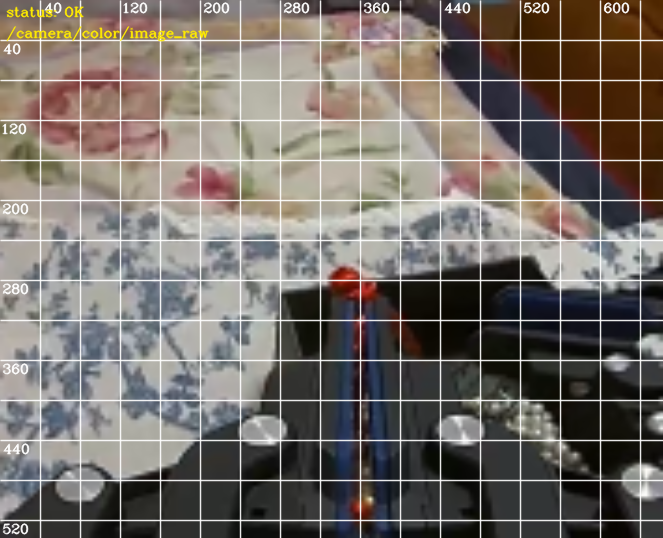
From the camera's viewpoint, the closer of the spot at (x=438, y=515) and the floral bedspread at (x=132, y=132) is the spot at (x=438, y=515).
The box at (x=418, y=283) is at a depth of 27 centimeters.
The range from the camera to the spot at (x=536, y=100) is 113 centimeters.
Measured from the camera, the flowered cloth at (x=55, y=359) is 27 centimeters away.
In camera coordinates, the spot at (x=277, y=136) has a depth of 95 centimeters.
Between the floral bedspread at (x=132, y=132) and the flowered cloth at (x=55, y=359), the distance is 70 centimeters.
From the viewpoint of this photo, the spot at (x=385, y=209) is 81 centimeters away.
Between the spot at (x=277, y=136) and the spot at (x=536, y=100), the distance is 57 centimeters.
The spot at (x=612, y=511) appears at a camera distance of 7 centimeters.
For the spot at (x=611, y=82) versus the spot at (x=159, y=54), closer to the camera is the spot at (x=159, y=54).
